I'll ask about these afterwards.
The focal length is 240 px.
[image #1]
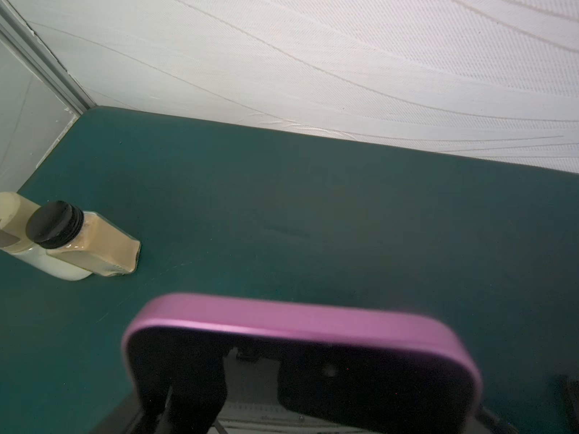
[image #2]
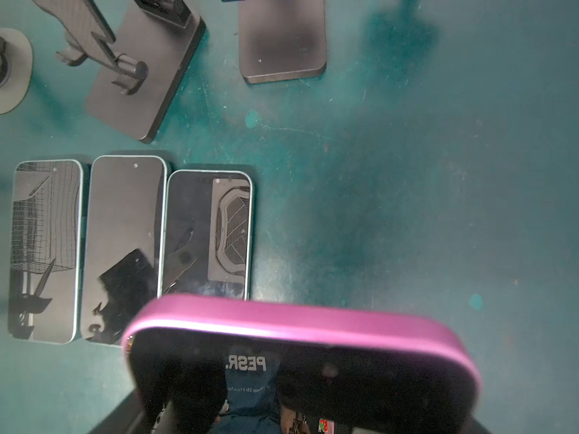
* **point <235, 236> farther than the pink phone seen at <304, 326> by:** 14.5 cm
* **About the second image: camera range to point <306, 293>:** 18.6 cm
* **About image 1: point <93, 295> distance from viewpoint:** 30.3 cm
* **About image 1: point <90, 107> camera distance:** 48.9 cm
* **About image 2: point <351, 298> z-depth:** 18.1 cm
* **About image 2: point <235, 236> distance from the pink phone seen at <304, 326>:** 15.2 cm
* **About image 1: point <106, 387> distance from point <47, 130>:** 45.4 cm
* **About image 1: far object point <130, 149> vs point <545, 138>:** point <130, 149>
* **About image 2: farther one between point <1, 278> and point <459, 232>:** point <1, 278>
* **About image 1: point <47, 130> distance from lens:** 45.1 cm
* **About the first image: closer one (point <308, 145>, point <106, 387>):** point <106, 387>
